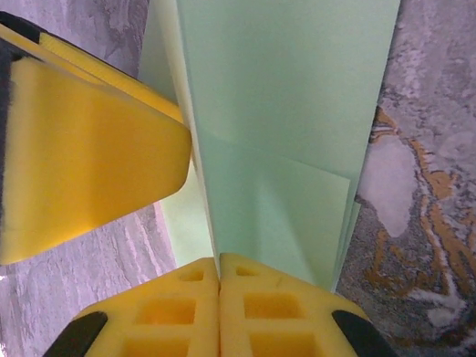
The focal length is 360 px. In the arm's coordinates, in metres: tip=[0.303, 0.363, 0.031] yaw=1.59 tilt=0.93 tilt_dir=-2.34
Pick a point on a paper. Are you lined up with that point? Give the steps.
Paper: at (284, 5)
Going straight down, the gripper lands at: (251, 265)
Offset right in the picture ≈ 0.019 m
Offset up in the picture ≈ 0.072 m
Picture right, in the arm's axes = (cos(yaw), sin(yaw)) = (cos(1.59), sin(1.59)) = (-0.019, 1.000)
Picture up, in the arm's axes = (-sin(yaw), cos(yaw)) = (-1.000, -0.019)
Move = offset right × picture right + offset up × picture up = 0.019 × (-0.019, 1.000) + 0.072 × (-1.000, -0.019) = (-0.072, 0.018) m
Goal = tip + move = (0.303, 0.363) + (-0.072, 0.018) = (0.231, 0.381) m
Length of the move = √((-0.072)² + 0.018²) = 0.074 m
Lined up (within 0.02 m)? 0.074 ≥ 0.02, so no
